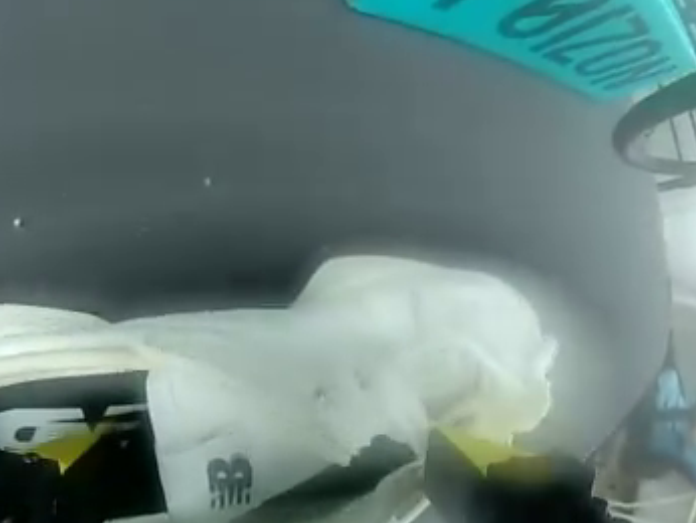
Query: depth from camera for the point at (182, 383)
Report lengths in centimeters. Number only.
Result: 8.3
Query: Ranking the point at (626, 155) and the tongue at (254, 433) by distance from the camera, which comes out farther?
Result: point at (626, 155)
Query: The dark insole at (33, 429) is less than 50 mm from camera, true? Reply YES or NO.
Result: NO
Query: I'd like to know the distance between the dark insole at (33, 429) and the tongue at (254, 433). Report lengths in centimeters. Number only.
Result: 7.1
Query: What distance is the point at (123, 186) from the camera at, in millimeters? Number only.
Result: 153
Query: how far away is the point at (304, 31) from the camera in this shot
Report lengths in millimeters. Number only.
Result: 209
